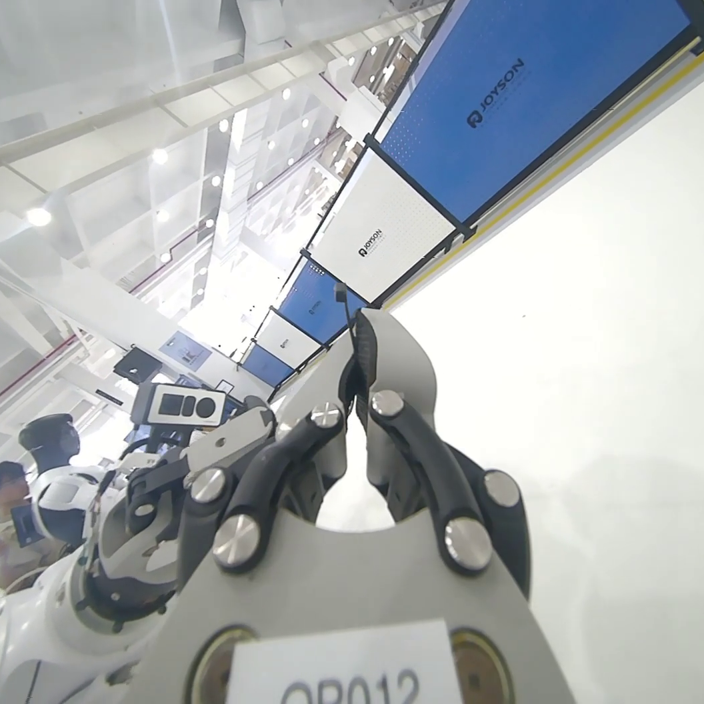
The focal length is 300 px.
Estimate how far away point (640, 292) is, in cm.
20.4
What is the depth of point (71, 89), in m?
2.76
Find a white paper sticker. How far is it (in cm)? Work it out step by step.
Pixel: (339, 667)
Endpoints: (232, 661), (453, 661)
Apparent span = 453 - 232 = 221 px
Real span ≈ 3.4 cm
Depth = focal length × real span / apparent span = 300 × 3.4 / 221 = 4.6 cm
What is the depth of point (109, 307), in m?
3.26
